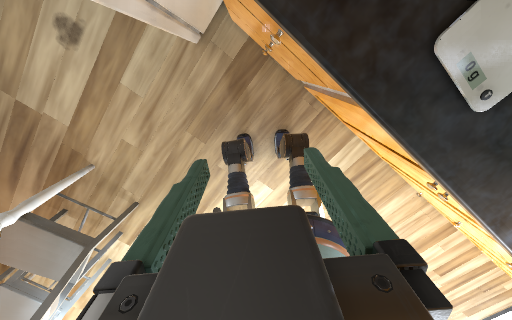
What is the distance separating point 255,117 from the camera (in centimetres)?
127.8

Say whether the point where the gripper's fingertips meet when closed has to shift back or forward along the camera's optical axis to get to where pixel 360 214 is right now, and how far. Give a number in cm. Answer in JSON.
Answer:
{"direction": "back", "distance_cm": 8.2}

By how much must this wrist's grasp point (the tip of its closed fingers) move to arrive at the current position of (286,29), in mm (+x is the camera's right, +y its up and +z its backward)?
(49, 212, -149)

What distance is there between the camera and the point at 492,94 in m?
0.337

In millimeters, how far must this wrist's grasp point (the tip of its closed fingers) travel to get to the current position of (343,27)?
287

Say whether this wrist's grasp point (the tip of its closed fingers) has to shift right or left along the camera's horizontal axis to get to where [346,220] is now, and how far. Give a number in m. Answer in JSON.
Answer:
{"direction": "right", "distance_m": 0.041}

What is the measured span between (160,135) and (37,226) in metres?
0.790

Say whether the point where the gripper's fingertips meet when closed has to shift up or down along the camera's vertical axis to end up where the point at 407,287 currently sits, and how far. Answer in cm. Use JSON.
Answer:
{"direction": "down", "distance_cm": 3.0}

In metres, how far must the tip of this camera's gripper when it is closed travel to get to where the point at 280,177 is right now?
1.319

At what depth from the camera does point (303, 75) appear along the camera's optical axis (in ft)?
2.581

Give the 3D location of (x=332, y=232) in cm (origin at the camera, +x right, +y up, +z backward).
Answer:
(17.3, -16.4, -44.9)

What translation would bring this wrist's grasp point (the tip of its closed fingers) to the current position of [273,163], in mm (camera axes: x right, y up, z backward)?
(125, -23, -1251)

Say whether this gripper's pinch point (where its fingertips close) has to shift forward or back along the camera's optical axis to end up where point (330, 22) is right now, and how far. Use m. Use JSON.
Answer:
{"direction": "forward", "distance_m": 0.138}

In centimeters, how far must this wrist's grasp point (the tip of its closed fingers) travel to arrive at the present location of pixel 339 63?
26.9

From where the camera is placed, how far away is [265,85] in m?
1.197

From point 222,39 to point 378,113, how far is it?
3.332 feet

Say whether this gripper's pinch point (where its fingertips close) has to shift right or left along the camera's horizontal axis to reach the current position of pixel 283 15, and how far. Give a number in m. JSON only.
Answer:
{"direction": "right", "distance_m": 0.042}

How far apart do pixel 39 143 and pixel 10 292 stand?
0.983m

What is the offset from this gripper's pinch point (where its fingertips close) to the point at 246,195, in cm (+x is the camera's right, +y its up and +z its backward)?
(-3.6, -13.4, -59.1)

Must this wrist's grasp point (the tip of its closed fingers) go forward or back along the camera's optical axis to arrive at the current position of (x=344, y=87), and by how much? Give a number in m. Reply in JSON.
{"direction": "forward", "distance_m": 0.187}
